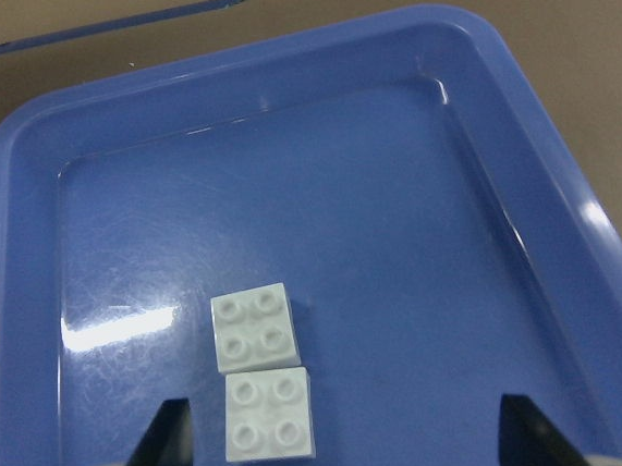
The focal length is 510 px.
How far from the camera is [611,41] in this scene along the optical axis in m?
0.290

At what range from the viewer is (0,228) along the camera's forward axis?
232mm

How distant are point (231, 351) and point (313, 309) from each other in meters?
0.044

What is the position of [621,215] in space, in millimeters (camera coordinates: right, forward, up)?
(147, 241, 9)

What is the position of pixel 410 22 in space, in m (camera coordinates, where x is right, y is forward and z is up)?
(0.052, 0.266, 0.111)

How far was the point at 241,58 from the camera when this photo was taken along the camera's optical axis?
263 millimetres

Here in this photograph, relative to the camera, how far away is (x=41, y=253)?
0.249 metres

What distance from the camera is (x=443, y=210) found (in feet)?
0.812

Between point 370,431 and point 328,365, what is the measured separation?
3.2cm

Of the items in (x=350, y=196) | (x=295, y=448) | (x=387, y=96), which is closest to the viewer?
(x=295, y=448)

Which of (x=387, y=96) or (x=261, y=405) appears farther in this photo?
(x=387, y=96)

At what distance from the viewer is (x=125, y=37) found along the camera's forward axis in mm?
325

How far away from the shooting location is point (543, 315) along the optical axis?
221 mm

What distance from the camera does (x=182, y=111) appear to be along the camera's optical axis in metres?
0.275

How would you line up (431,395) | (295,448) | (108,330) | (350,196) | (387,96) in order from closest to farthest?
(295,448)
(431,395)
(108,330)
(350,196)
(387,96)

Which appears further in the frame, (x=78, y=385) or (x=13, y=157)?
(x=13, y=157)

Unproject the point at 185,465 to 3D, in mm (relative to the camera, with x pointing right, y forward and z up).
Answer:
(-34, 140, -64)

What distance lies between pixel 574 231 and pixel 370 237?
0.285ft

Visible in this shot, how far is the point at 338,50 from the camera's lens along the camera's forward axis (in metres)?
0.267

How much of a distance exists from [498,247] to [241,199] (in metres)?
0.127

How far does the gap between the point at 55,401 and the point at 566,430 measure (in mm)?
213

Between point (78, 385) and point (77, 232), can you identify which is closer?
point (78, 385)

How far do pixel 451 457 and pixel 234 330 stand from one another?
9.9 centimetres
